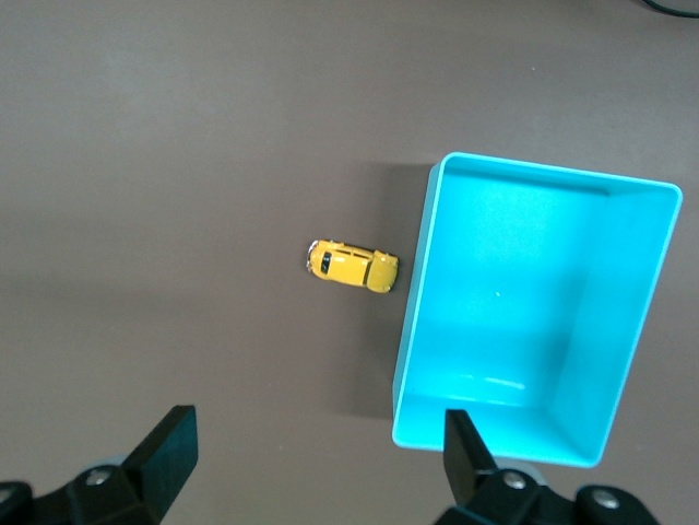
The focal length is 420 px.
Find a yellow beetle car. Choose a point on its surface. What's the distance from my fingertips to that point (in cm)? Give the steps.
Where the fingertips would meet: at (324, 418), depth ≈ 16.4 cm
Yellow beetle car: at (343, 263), depth ≈ 49.5 cm
Ahead = object depth − fingertip depth = 49.5 − 16.4 = 33.1 cm
Right of the fingertips ≈ 0.1 cm
Down from the fingertips ≈ -6.1 cm
Distance = √(ahead² + right² + down²) = √(33.1² + 0.1² + (-6.1)²) = 33.7 cm
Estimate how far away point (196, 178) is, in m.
0.499
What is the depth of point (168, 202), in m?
0.505
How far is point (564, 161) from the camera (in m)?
0.500
